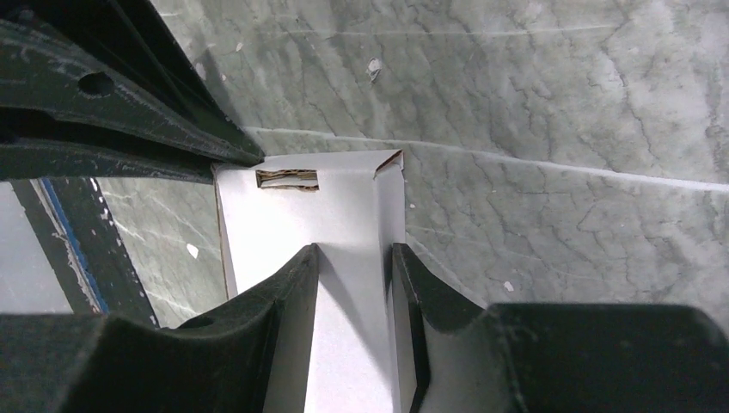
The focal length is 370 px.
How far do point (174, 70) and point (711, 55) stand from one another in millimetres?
176

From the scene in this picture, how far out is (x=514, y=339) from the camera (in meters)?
0.034

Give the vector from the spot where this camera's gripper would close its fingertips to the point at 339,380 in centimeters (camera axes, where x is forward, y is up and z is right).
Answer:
(1.4, -5.9, -0.8)

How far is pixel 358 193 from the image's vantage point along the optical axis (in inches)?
5.13

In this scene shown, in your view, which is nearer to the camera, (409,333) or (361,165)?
(409,333)

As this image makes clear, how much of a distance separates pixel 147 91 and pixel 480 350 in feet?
0.404

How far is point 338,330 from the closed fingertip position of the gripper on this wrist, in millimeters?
35

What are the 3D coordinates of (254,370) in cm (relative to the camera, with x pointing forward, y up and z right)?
(6.6, -2.9, -2.1)

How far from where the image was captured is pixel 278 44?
15.8cm

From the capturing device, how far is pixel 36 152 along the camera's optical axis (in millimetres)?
107

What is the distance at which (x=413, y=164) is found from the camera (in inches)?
5.77

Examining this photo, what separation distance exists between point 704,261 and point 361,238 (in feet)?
0.355

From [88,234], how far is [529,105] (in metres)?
0.314

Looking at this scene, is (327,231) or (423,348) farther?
(327,231)

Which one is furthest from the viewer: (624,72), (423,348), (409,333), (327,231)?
(327,231)

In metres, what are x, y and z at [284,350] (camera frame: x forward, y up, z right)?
(0.088, -0.035, -0.020)

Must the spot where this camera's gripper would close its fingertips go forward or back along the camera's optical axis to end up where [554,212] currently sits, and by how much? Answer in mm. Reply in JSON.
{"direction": "back", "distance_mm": 21}

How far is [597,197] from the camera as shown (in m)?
0.121

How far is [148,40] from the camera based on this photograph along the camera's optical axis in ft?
0.453

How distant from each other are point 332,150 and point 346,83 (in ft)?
0.093

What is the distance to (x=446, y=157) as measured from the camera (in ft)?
0.458

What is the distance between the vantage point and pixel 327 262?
145mm

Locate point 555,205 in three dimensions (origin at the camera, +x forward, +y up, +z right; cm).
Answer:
(12.7, 0.0, 6.3)

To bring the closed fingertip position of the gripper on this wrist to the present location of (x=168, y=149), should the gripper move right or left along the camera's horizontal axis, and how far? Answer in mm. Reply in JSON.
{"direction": "left", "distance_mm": 73}

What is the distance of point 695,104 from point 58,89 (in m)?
0.171

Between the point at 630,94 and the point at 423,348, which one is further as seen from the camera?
the point at 630,94

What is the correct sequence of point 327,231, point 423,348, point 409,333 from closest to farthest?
point 423,348 < point 409,333 < point 327,231
